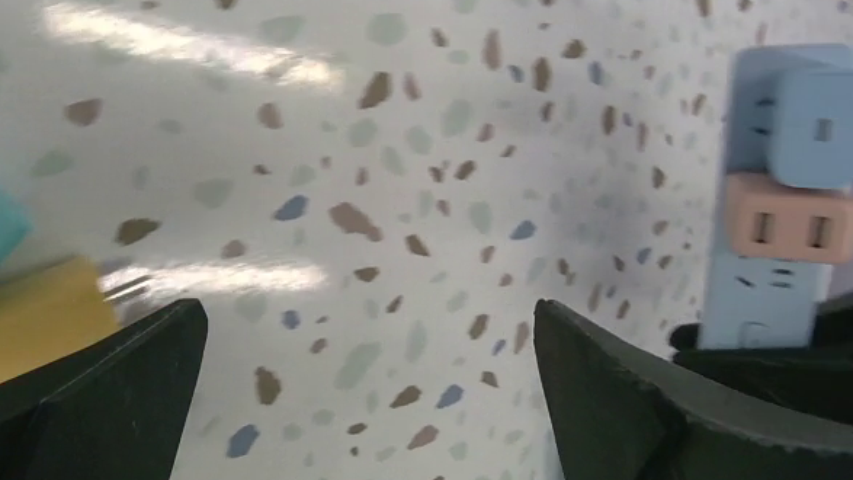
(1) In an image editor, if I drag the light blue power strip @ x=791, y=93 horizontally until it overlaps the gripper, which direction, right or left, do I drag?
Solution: left
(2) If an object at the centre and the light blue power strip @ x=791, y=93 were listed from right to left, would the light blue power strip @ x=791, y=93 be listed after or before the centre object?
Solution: before
